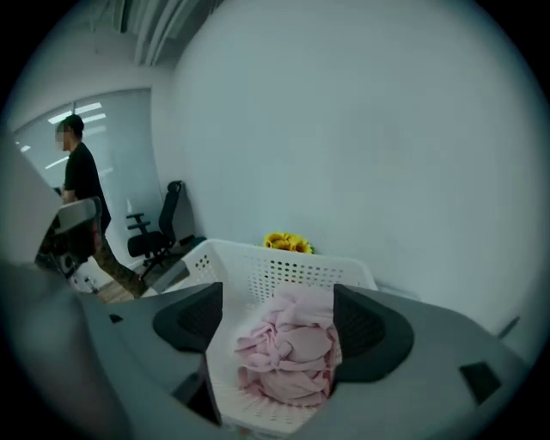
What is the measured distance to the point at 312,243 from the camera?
1.648 feet

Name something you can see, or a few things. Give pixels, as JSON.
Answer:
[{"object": "pink clothes", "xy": [289, 357]}, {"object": "basket", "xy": [258, 266]}, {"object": "person", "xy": [82, 185]}]
